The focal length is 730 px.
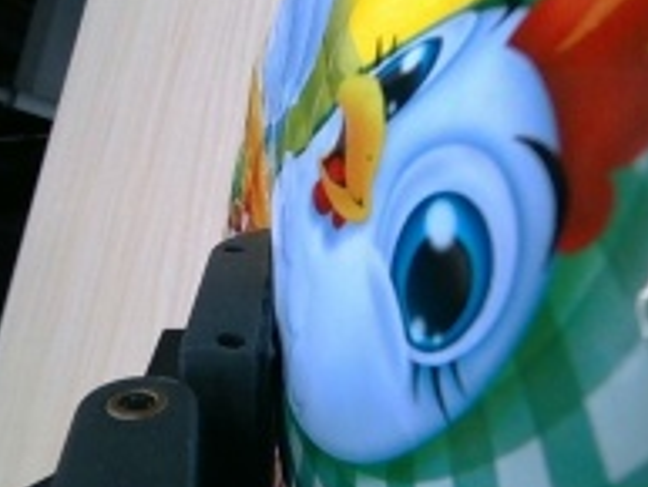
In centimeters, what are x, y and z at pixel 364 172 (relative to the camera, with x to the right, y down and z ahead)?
(0.4, -0.7, 7.5)

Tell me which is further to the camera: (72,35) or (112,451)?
(72,35)

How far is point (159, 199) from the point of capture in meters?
0.35

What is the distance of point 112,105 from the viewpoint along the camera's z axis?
428 mm

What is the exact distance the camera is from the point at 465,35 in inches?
2.57

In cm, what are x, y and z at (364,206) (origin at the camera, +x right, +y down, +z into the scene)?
(0.4, -0.4, 7.4)

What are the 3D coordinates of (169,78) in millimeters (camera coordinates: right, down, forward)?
(-77, -82, 372)

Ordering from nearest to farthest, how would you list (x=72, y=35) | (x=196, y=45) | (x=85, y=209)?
(x=196, y=45) < (x=85, y=209) < (x=72, y=35)

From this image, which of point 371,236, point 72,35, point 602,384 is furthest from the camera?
point 72,35

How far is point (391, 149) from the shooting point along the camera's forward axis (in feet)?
0.23

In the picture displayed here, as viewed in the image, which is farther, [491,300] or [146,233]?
[146,233]

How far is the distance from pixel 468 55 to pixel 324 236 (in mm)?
26

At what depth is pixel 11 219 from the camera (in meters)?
1.80

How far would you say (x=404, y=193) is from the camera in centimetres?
6.9

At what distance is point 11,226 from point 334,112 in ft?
6.12

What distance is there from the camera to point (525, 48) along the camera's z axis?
5.9 cm

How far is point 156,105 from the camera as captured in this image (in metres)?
0.38

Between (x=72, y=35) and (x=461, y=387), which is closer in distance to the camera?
(x=461, y=387)

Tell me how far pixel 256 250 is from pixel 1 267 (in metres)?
1.84

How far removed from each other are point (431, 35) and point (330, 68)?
19 millimetres

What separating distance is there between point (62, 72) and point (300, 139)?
1.70 m

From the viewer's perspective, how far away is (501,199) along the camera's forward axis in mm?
59
